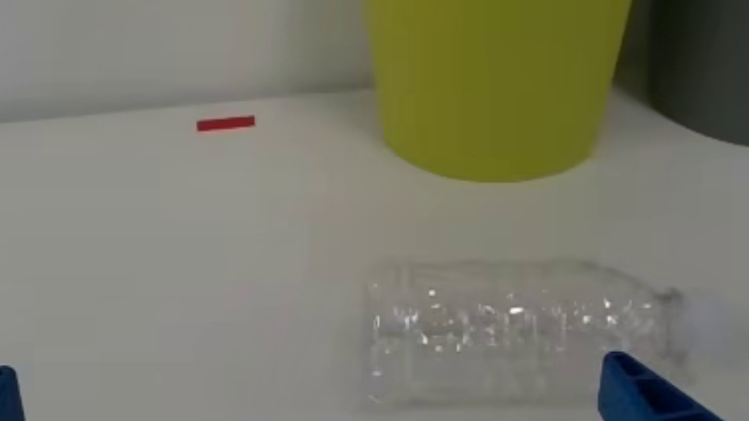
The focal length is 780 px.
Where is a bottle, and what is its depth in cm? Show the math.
Location: (557, 330)
Opposite edges: (370, 331), (694, 331)
Span in the image = 694 - 370 = 324 px
True span ~ 14.3 cm
Depth = focal length * true span / span in the image = 780 * 14.3 / 324 = 34.4 cm
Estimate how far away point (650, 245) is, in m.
0.448
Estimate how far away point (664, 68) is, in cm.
57.3
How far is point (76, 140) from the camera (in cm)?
61.1
